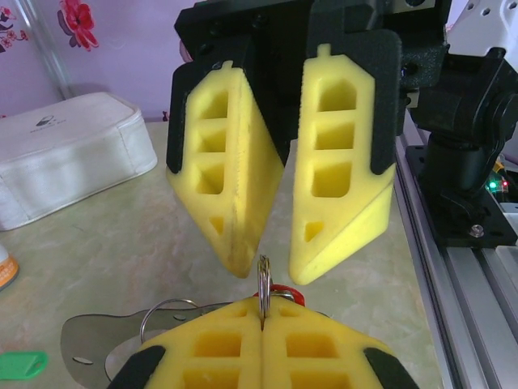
[request] What's the straight-line gap from fingertip to the green-tagged key seen at (19, 365)? Roughly is fine. Tell me briefly.
[reply] The green-tagged key seen at (19, 365) sits 28 cm from the gripper's fingertips.
